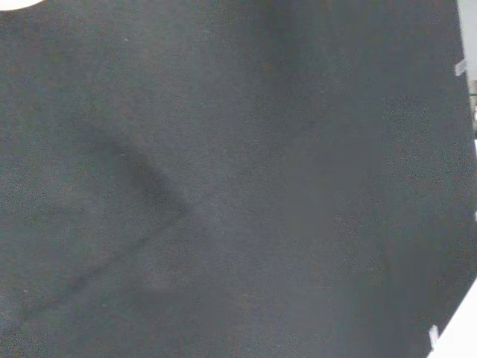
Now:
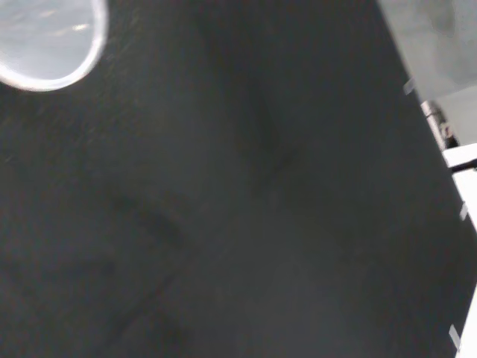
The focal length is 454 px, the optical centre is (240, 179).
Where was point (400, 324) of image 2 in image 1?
[381, 317]
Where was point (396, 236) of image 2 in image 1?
[401, 227]
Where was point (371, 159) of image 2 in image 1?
[396, 140]
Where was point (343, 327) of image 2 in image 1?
[321, 314]
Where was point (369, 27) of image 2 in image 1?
out of view
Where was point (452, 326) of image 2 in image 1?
[433, 326]
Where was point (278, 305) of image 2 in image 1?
[256, 282]
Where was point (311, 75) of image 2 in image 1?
[353, 33]
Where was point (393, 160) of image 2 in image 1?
[420, 145]
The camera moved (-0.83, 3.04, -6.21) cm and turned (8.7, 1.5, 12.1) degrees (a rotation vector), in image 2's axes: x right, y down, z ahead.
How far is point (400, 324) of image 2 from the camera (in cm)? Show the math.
Same point in image 1: (381, 317)
Lens distortion: small
With the camera's turn undone = (381, 317) rotated by (-8.7, -1.5, -12.1) degrees = (410, 361)
Shift in y = 361 - 324 = 37 px
Pixels from centre = 361 - 179 = 182 px
Depth = (focal length · move down - pixels from centre · move ahead) / shift = (454 · 3.04 - 182 · (-6.21)) / 37 = (1380.16 - (-1130.22)) / 37 = 2510.38 / 37 = 67.8 cm
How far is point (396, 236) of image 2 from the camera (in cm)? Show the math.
Same point in image 1: (401, 227)
Lens distortion: small
With the camera's turn undone = (401, 227) rotated by (-8.7, -1.5, -12.1) degrees = (405, 263)
Shift in y = 263 - 236 = 27 px
Pixels from centre = 263 - 179 = 84 px
Depth = (focal length · move down - pixels from centre · move ahead) / shift = (454 · 3.04 - 84 · (-6.21)) / 27 = (1380.16 - (-521.64)) / 27 = 1901.8 / 27 = 70.4 cm
